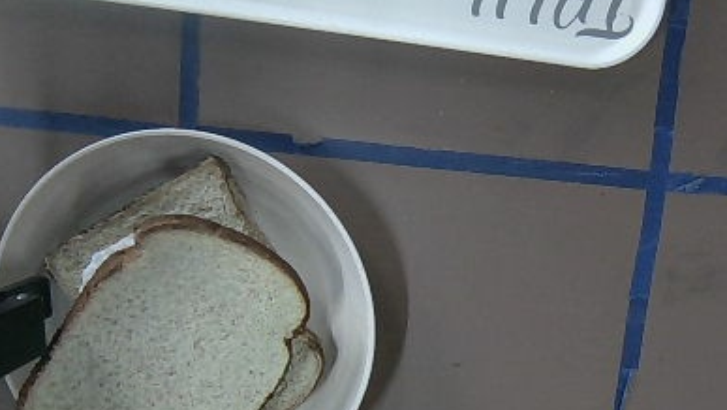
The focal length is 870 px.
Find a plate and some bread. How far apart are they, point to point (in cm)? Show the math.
Plate: pixel (96, 179), depth ≈ 44.6 cm
Bread: pixel (168, 352), depth ≈ 43.3 cm
Difference across the image ≈ 9.7 cm
Depth difference = 44.6 − 43.3 = 1.3 cm
Straight-line distance = √(difference across the image² + depth difference²) = √(9.7² + 1.3²) = 9.8 cm
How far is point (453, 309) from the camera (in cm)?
46.9
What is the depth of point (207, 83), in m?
0.449
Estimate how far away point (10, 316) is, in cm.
38.0
